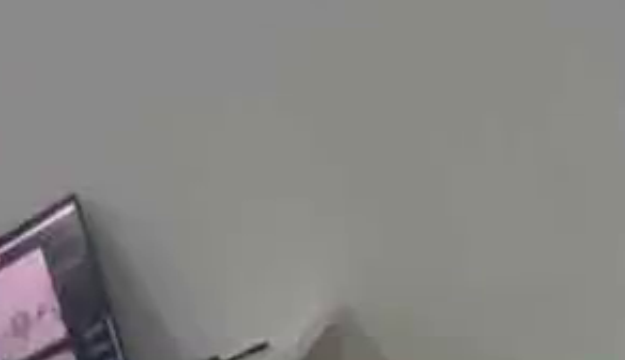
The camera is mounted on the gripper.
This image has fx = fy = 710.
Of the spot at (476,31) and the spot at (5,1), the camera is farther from the spot at (5,1).
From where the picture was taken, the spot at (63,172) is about 85.7 centimeters away.
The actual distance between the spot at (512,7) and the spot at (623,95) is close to 12.9 centimeters.
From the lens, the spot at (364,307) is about 75.5 centimeters away.
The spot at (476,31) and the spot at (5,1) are 52.9 centimeters apart.
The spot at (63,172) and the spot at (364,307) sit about 38.9 centimeters from each other.
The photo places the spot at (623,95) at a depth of 62.8 centimeters.
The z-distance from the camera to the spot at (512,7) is 65.0 centimeters.
